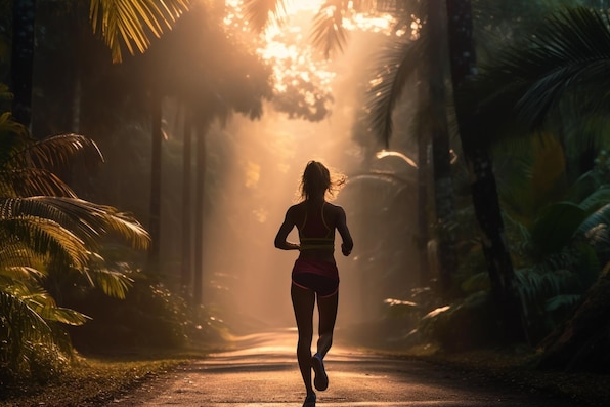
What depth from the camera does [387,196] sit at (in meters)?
51.0

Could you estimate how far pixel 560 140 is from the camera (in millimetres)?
25060

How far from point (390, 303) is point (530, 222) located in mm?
4275

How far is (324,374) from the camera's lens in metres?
8.03

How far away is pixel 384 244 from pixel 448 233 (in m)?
32.5

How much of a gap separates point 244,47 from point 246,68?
124 centimetres

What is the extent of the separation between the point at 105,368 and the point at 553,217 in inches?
382

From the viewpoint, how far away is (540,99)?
1213cm

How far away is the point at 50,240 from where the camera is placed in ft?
34.0

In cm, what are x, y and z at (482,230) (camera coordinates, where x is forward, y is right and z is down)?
(1710, 320, 48)

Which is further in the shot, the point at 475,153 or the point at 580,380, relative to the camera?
the point at 475,153

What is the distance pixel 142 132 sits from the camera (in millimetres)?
44626

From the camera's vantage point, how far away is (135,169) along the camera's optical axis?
42.1 metres

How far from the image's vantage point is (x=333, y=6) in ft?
68.5

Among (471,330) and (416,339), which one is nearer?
(471,330)

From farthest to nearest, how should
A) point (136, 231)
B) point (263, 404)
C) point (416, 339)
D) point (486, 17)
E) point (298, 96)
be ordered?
point (298, 96), point (416, 339), point (486, 17), point (136, 231), point (263, 404)

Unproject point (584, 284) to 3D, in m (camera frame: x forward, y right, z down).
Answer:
(19.90, 5.86, 1.69)

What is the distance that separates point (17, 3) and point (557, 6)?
68.0ft

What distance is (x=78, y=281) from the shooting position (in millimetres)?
22342

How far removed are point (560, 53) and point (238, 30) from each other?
22867mm

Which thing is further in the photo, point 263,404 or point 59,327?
point 59,327

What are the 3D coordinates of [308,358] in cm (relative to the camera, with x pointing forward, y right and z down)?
(829, 3, 135)

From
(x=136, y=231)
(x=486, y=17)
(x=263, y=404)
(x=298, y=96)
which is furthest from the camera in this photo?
(x=298, y=96)
